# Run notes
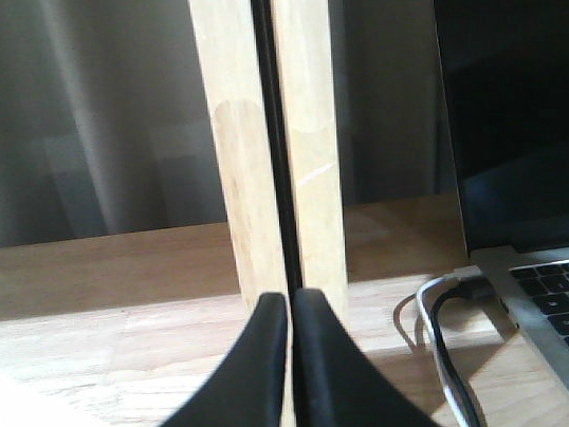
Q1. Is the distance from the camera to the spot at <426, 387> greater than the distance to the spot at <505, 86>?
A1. no

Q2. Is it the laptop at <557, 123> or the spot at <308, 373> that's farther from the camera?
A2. the laptop at <557, 123>

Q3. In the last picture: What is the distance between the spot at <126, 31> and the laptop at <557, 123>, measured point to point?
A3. 40.5 cm

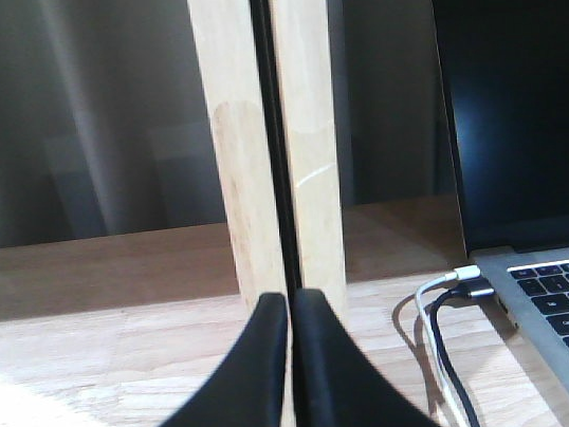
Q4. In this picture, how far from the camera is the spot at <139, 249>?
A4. 49.8 cm

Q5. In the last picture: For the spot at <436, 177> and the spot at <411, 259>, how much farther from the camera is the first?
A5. 15.9 cm

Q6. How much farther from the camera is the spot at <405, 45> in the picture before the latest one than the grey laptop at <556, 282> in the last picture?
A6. 17.2 cm

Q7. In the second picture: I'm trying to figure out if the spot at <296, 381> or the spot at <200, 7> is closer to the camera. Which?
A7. the spot at <296, 381>

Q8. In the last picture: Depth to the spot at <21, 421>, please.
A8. 32.5 cm

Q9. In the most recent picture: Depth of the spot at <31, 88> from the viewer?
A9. 54.5 cm

